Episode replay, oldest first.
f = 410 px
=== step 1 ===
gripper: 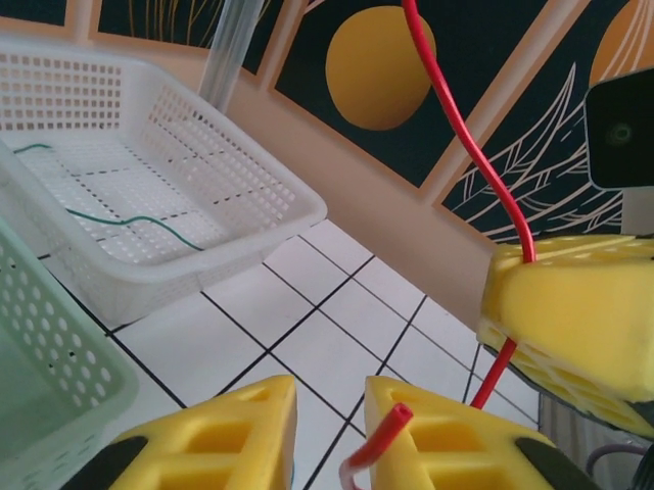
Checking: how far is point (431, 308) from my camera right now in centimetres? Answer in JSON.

{"answer_cm": 59.8}

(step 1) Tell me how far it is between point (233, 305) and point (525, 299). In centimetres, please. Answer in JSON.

{"answer_cm": 35.5}

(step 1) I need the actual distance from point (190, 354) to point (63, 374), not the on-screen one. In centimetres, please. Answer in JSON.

{"answer_cm": 10.6}

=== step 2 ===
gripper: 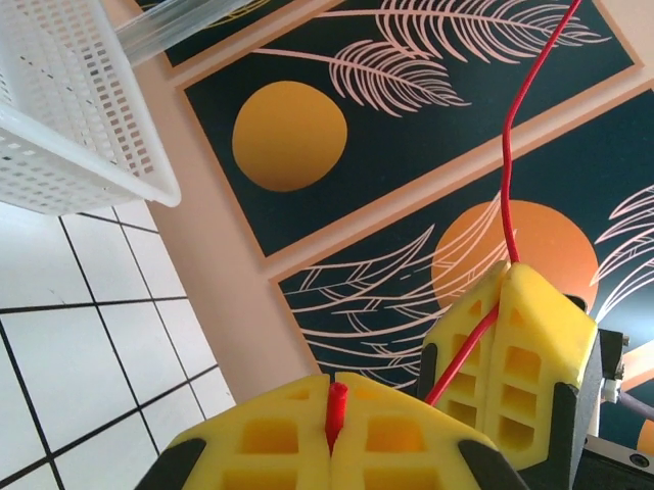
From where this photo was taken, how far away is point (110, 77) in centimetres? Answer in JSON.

{"answer_cm": 41.4}

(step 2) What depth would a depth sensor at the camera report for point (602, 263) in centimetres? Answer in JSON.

{"answer_cm": 56.0}

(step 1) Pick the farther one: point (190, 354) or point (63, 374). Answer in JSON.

{"answer": "point (190, 354)"}

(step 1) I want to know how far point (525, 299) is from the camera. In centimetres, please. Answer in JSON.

{"answer_cm": 9.9}

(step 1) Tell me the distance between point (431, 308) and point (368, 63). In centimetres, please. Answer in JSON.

{"answer_cm": 38.5}

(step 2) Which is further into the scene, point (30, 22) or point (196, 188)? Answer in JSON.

{"answer": "point (196, 188)"}

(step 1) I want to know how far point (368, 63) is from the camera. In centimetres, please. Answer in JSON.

{"answer_cm": 61.8}

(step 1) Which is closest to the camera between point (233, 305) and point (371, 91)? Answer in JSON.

{"answer": "point (233, 305)"}

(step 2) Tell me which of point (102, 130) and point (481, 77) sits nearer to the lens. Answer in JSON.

{"answer": "point (102, 130)"}

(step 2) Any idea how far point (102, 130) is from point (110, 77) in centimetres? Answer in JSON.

{"answer_cm": 6.1}

